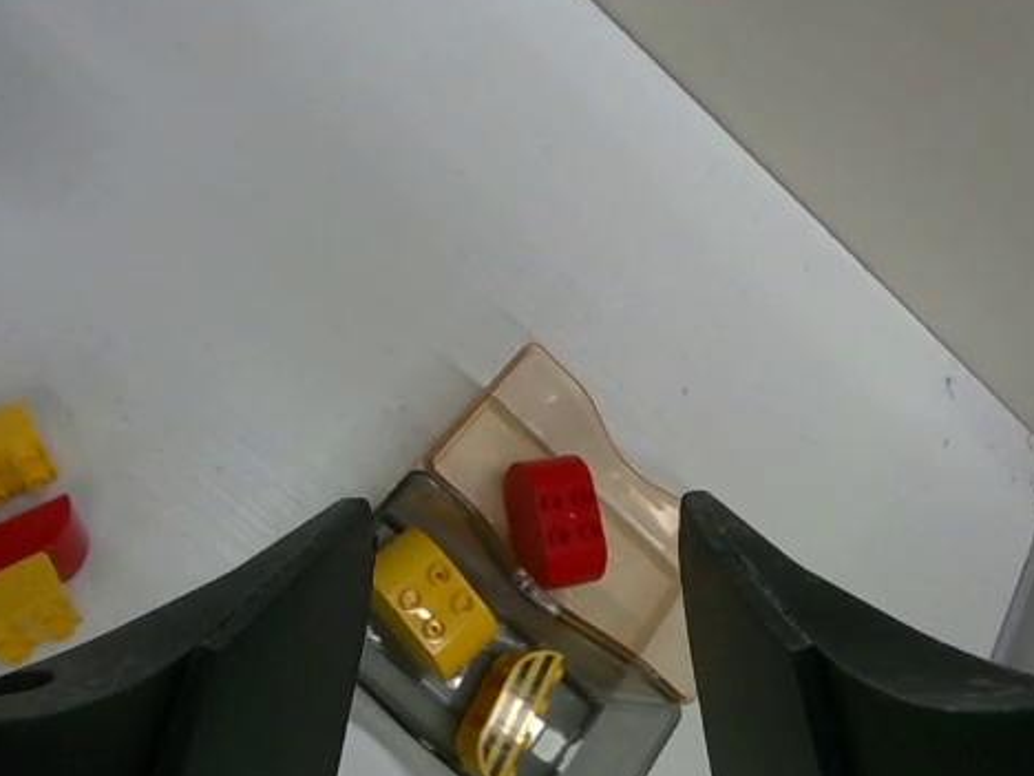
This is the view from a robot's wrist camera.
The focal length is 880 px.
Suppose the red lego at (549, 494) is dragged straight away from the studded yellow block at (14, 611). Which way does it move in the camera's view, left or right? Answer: right
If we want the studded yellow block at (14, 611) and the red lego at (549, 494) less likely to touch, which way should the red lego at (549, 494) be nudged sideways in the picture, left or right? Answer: right
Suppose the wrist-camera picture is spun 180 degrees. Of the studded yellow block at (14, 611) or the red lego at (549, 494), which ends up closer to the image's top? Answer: the studded yellow block
